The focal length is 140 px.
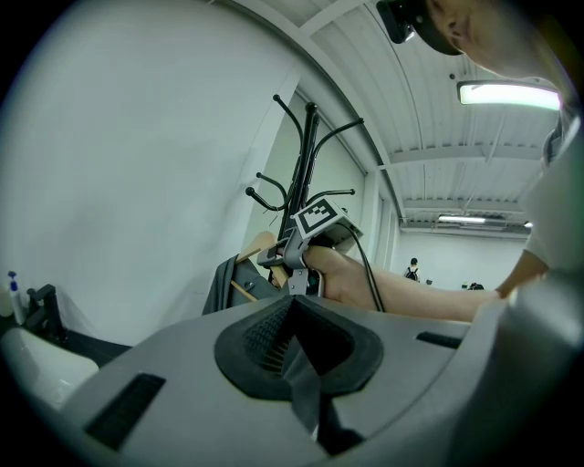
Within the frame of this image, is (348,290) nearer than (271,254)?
Yes

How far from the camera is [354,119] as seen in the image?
117.3 cm

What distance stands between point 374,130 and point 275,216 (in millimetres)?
1529

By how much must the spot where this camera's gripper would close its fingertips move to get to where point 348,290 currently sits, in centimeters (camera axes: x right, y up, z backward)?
(6.3, -2.1, -5.1)

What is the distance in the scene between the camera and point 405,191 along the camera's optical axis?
243.8 cm

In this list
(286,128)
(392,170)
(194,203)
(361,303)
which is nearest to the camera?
(361,303)

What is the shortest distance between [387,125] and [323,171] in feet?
3.82

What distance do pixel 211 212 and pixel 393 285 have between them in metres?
0.54

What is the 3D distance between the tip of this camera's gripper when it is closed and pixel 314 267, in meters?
0.07

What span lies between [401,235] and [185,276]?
15.393 ft

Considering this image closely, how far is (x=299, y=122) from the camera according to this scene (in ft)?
3.08

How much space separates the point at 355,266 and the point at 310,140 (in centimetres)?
41.3

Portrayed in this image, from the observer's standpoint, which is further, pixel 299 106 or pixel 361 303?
pixel 299 106

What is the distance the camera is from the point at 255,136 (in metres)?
0.54

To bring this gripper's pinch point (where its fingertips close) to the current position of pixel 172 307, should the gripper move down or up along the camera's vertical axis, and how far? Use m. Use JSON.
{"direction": "down", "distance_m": 0.222}

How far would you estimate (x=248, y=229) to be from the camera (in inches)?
28.87

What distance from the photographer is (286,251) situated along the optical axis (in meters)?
0.19

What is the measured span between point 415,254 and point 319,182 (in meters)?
3.86

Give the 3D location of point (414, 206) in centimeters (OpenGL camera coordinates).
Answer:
(287.8, 59.6, -258.5)

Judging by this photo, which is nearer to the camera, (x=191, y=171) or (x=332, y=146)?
(x=191, y=171)

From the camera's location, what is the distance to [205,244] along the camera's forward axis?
17.60 inches

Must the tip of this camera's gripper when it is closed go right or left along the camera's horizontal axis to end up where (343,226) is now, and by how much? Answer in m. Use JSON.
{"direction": "right", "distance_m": 0.063}

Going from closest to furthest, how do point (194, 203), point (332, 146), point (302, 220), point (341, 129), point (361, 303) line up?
1. point (361, 303)
2. point (302, 220)
3. point (341, 129)
4. point (194, 203)
5. point (332, 146)

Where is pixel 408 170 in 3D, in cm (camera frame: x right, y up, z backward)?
(196.9, 105.2, -181.2)

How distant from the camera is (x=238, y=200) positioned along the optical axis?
0.52 meters

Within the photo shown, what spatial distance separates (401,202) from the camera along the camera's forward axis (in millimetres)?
2561

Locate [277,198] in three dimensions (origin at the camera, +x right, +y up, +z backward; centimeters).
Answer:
(-9.0, 21.0, -84.4)
